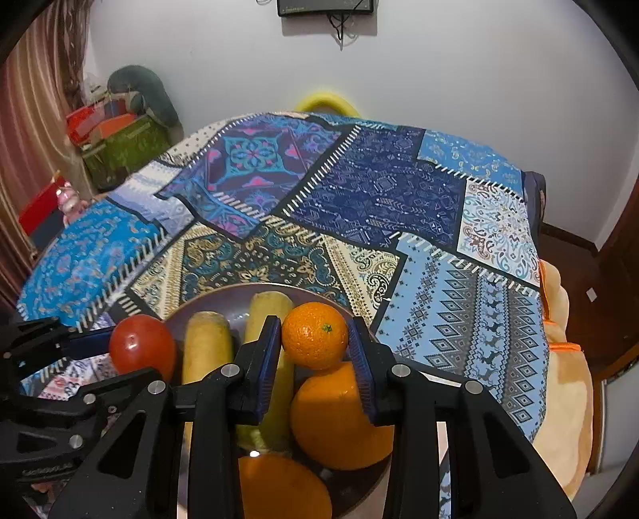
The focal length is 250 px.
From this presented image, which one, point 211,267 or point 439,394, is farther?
point 211,267

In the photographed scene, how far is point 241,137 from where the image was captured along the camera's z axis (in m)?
0.362

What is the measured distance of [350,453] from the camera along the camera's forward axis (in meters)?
0.098

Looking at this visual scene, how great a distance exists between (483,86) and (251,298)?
1.241 meters

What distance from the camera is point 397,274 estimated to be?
0.755ft

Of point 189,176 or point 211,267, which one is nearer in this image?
point 211,267

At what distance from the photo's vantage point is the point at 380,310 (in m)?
0.209

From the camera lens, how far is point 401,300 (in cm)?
21.3

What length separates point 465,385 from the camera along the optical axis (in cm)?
6.3

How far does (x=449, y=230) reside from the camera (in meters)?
0.258

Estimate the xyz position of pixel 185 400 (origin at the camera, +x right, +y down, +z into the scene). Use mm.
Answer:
(-41, 44, 64)

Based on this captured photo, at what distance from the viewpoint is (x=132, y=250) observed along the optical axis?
227mm

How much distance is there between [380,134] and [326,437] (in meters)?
0.434

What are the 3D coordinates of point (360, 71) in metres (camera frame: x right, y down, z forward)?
(0.213, -0.845, 0.822)

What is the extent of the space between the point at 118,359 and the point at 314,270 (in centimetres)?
18.9

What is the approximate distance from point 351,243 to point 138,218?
285 millimetres

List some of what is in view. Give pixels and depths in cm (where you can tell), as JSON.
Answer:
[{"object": "tomato", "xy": [141, 347], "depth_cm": 11.7}, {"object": "large orange", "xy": [339, 415], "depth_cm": 10.6}, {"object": "small orange", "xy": [314, 334], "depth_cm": 10.9}, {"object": "orange cushion", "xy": [567, 379]}]
